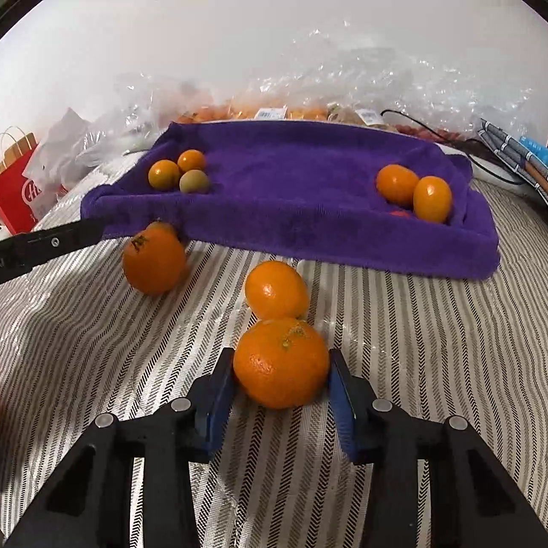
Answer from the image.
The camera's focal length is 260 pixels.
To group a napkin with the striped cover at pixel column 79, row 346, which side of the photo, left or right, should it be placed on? left
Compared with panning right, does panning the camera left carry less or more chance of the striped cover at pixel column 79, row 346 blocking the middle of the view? more
